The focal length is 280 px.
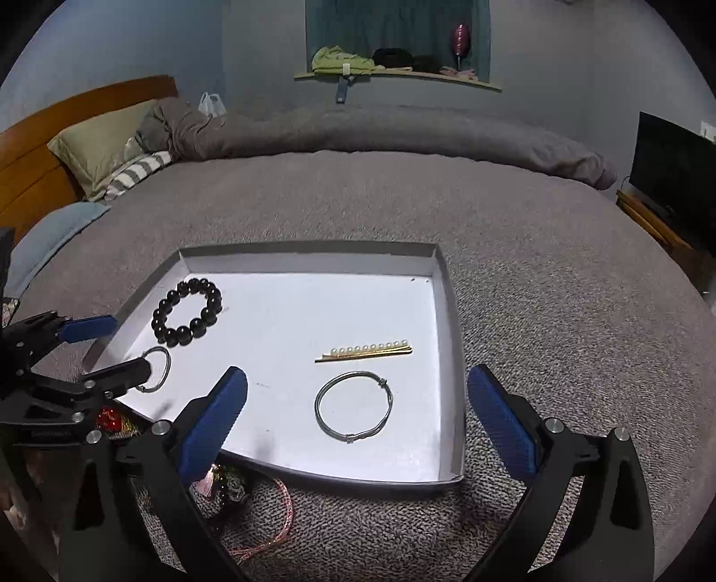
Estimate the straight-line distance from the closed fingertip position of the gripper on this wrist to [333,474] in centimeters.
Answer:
6.5

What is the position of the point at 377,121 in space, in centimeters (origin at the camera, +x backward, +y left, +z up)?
(-65.4, -6.4, 47.9)

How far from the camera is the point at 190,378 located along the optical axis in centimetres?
18.1

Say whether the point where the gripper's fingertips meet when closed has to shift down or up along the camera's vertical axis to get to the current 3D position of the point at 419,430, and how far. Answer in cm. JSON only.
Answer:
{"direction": "down", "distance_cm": 4.4}

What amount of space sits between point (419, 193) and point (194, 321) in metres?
0.390

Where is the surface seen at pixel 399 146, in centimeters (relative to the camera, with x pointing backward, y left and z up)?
(-66.0, -12.3, 39.9)

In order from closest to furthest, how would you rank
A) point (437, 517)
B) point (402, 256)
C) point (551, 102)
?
point (437, 517) → point (402, 256) → point (551, 102)

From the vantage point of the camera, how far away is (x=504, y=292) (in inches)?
9.41

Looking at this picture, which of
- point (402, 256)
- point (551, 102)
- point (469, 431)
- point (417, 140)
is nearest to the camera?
point (469, 431)

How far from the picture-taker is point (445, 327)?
0.184 m

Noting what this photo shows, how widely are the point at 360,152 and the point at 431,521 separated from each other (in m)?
0.764

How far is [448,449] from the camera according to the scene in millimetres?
127

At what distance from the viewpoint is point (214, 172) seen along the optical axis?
65.6 centimetres

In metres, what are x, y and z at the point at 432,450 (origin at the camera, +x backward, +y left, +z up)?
(-0.135, -0.045, -0.089)

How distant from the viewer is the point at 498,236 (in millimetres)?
322

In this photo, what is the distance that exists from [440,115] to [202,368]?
84.0cm

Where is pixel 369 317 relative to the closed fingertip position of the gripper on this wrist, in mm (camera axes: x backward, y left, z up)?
(-91, -11, 18)

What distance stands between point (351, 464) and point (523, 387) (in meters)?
0.125

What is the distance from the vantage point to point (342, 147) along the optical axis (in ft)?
2.260

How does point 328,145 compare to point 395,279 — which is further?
point 328,145

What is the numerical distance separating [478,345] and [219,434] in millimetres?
181

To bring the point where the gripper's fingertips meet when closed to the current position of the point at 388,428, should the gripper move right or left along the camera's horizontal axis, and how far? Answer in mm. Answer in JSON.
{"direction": "right", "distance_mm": 19}

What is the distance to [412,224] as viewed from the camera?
34.9 cm

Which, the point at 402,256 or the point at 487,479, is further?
the point at 402,256

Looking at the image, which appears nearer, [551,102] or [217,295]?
[217,295]

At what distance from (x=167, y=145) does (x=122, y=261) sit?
821 mm

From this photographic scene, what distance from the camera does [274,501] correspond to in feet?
0.372
